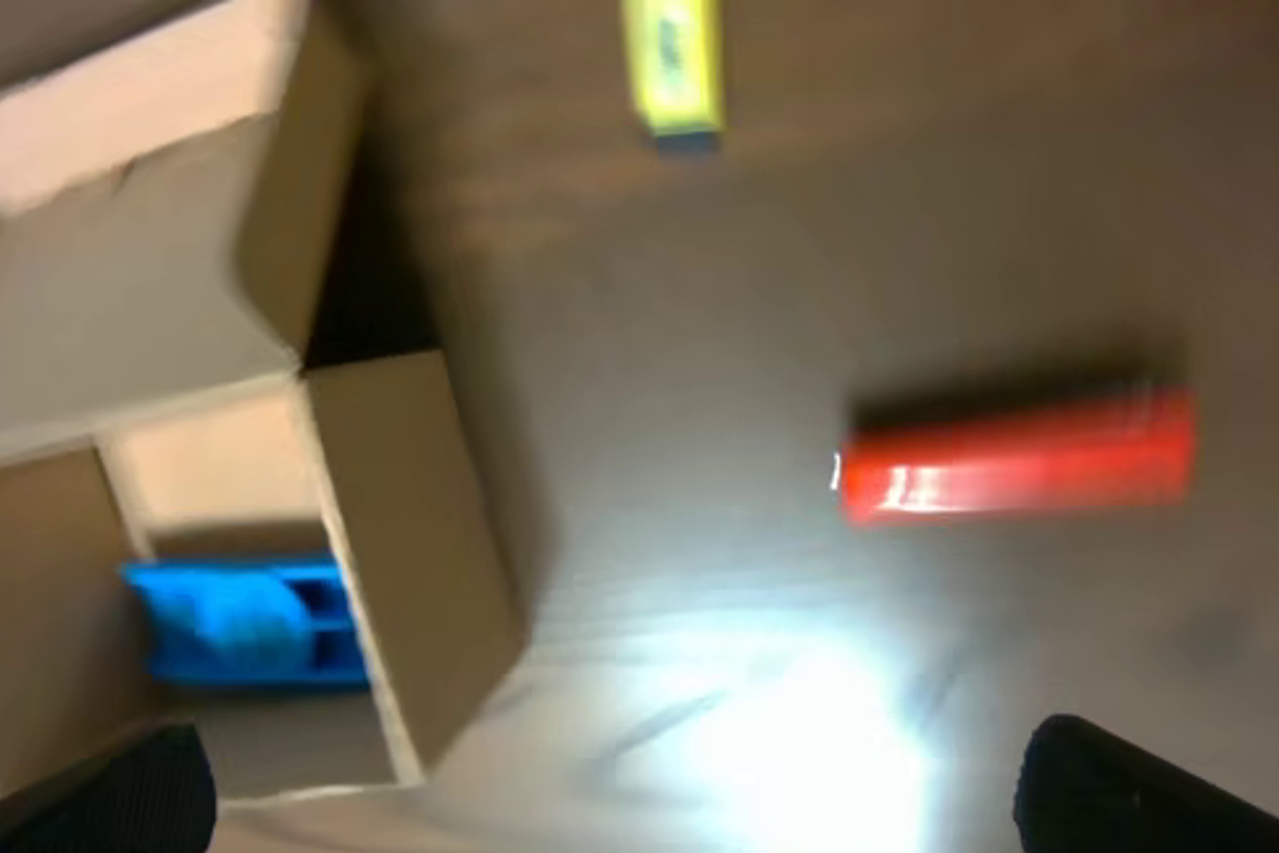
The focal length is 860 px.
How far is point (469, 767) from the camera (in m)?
0.385
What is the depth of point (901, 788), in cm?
33.5
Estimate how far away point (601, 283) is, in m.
0.320
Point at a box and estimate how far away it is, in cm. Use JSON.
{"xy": [69, 398], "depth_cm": 27.7}
